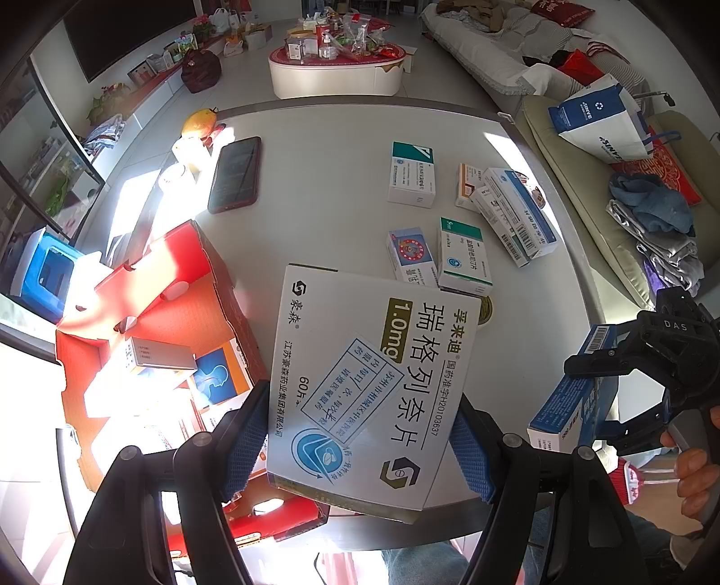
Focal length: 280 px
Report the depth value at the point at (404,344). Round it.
9 cm
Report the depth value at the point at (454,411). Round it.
9 cm
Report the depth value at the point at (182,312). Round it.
24 cm
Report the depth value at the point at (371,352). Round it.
9 cm
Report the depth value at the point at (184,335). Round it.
23 cm
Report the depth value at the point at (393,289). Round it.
9 cm
